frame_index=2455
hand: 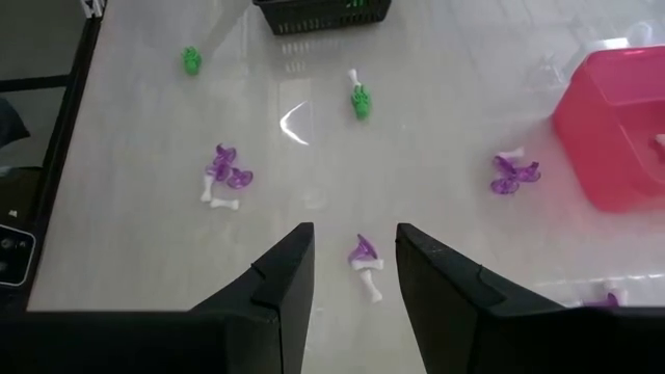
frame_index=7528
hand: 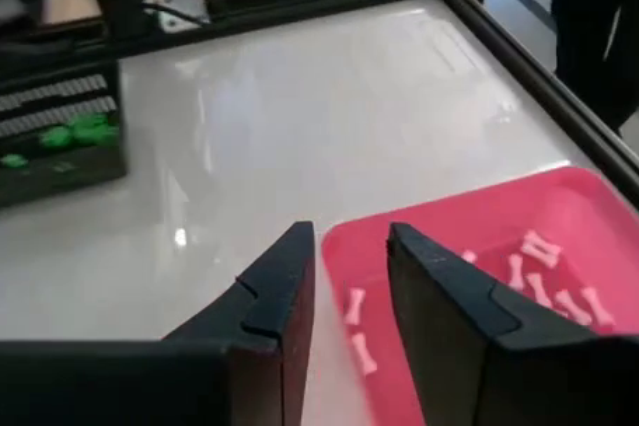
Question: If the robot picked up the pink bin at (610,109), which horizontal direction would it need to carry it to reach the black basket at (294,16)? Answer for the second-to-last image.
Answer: left

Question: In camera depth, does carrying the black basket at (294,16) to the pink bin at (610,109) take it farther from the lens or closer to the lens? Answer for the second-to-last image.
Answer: closer

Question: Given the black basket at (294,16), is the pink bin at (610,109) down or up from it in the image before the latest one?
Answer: down

